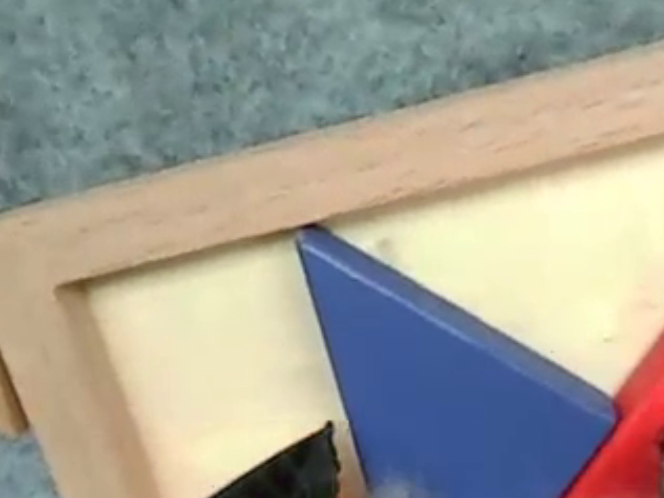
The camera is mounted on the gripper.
Please tell me the depth of the dark blue triangle at [448, 404] as seen from the camera. ~0.120m
Camera distance of the point at [639, 230]? ~0.121m
How far is the dark blue triangle at [448, 404] to the square wooden tray at [448, 152]? ~0.032m
What's the distance to the square wooden tray at [448, 152] from the camera position? ~0.114m
Could you check if the point at [293, 452] is closer to the camera than 0.2m? (yes/no) Yes
